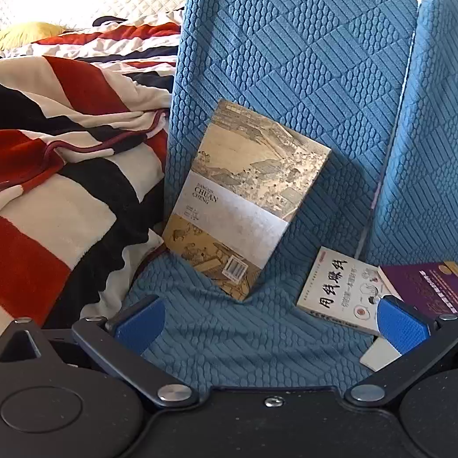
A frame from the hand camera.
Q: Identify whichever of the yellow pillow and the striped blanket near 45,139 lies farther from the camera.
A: The yellow pillow, by depth.
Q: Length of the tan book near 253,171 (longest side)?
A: About 27.4 cm.
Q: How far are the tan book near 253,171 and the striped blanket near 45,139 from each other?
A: That's roughly 32.4 cm.
